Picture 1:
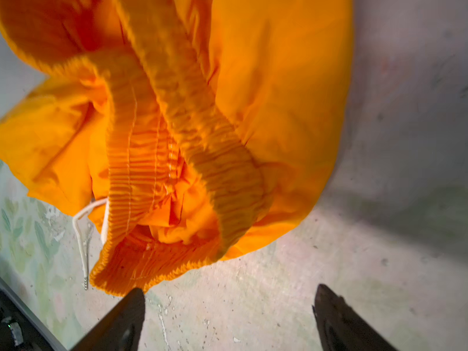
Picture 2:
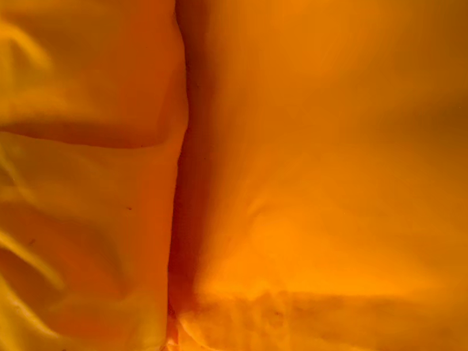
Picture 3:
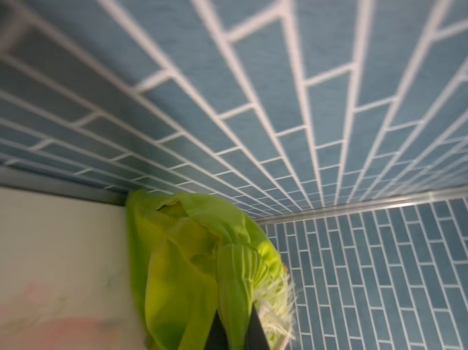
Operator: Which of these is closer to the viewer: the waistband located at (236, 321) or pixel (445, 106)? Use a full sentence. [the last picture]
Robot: Comparing how far the waistband located at (236, 321) and pixel (445, 106) are from the camera, the nearer is the waistband located at (236, 321).
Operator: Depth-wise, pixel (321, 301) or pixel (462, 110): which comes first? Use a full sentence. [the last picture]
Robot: Of pixel (321, 301) and pixel (462, 110), the lower depth value goes to pixel (462, 110).
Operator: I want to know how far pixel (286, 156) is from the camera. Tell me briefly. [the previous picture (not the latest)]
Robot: Pixel (286, 156) sits 14.9 centimetres from the camera.
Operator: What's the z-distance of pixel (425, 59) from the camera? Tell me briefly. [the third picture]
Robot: The camera is separated from pixel (425, 59) by 14.7 centimetres.
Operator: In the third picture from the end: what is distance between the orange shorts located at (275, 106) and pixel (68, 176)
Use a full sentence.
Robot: A string stretched from the orange shorts located at (275, 106) to pixel (68, 176) would measure 21.0 centimetres.
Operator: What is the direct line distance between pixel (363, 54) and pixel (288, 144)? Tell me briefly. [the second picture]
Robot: Going straight from pixel (363, 54) to pixel (288, 144) covers 4.3 centimetres.
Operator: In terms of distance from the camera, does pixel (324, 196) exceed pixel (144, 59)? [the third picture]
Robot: Yes
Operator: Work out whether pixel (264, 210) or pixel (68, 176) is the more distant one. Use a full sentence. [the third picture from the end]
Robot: Of pixel (264, 210) and pixel (68, 176), the more distant from the viewpoint is pixel (68, 176).
